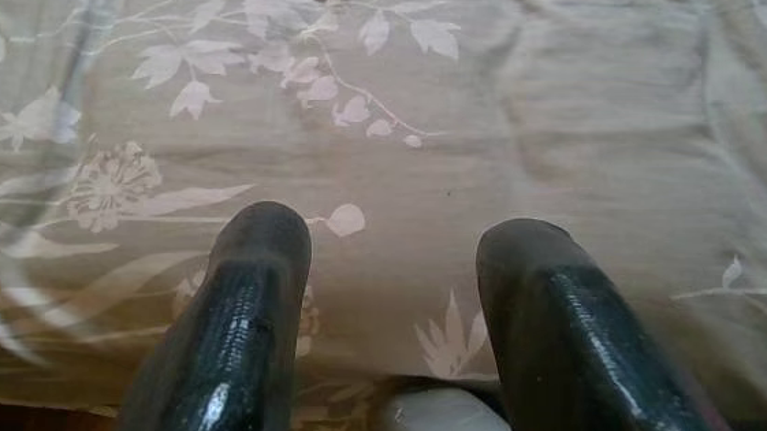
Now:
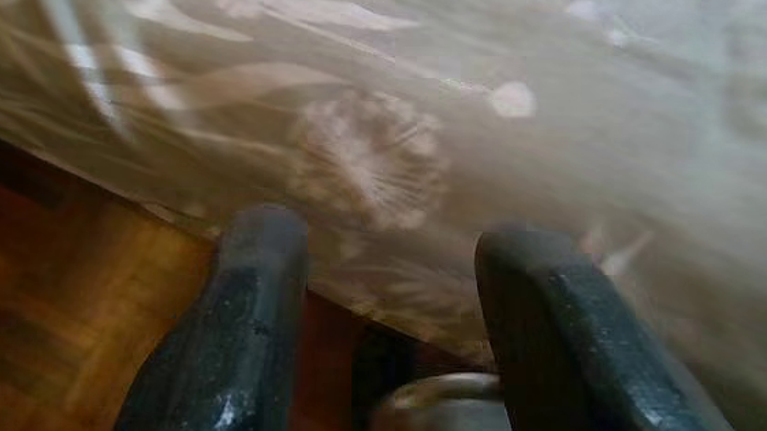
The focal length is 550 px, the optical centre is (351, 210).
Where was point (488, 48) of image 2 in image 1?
[314, 184]
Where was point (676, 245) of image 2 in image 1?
hidden
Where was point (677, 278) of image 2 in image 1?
hidden
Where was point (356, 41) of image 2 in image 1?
[204, 217]
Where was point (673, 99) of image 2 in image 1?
[475, 172]
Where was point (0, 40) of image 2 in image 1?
out of view
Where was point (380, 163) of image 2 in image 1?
hidden
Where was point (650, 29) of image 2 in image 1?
[438, 124]
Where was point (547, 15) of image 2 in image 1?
[353, 142]
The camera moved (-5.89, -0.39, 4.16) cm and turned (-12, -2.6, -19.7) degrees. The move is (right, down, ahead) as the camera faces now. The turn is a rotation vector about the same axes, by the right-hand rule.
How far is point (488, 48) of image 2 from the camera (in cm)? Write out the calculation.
Same point in image 1: (314, 184)
Lens distortion: small
Without the rotation = (314, 184) rotated by (12, 2.6, 19.7) degrees = (369, 61)
Parallax in x = 369 − 488 = -119 px
Pixels from centre = 369 − 351 = 18 px
Depth = (focal length × move right − pixels from centre × move ahead) ÷ parallax = (550 × (-5.89) − 18 × 4.16) ÷ (-119) = (-3239.5 − 74.88) ÷ (-119) = -3314.38 ÷ (-119) = 27.9 cm
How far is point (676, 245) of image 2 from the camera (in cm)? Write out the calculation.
Same point in image 1: hidden, so can't triangulate
Depth ≈ 26.0 cm
